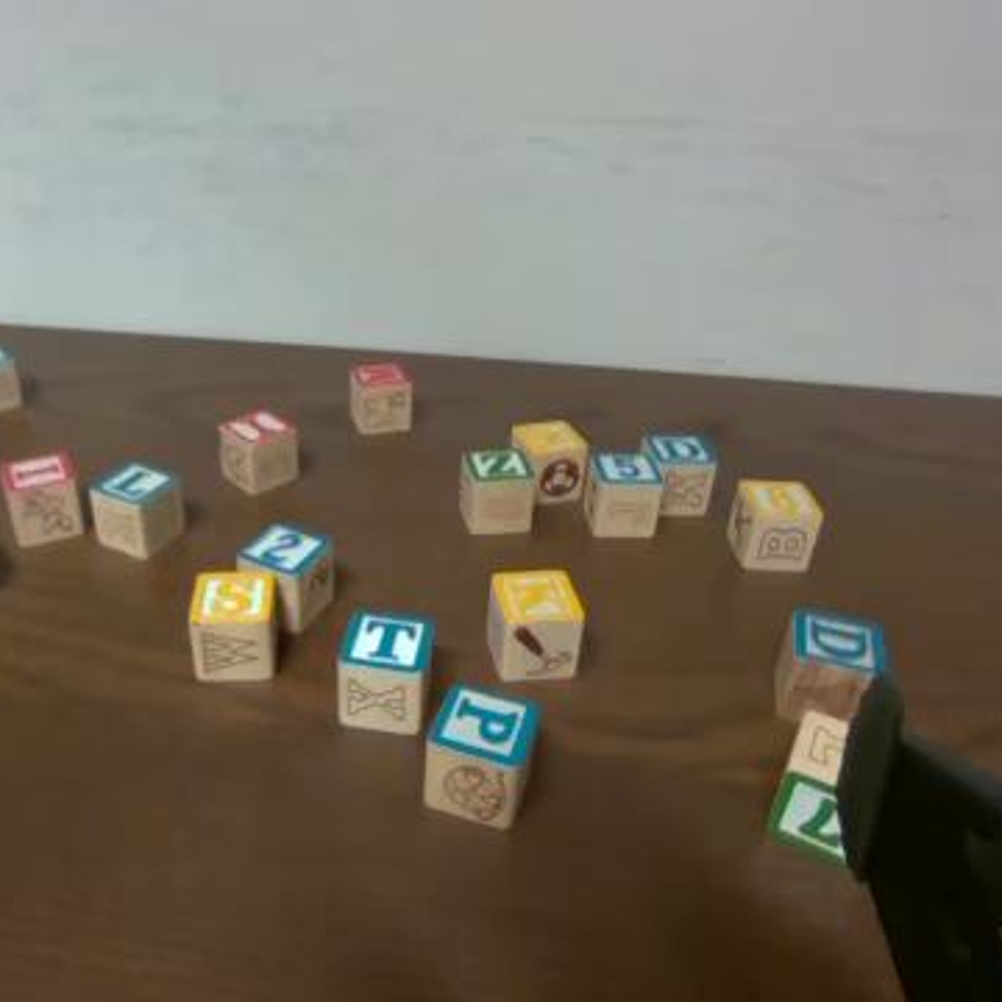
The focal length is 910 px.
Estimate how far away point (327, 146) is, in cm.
55.8
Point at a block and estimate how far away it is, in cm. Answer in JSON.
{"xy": [482, 733], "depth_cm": 28.1}
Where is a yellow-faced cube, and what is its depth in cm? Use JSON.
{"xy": [772, 530], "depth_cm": 40.4}
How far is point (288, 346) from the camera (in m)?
0.62
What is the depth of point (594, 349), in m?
0.60
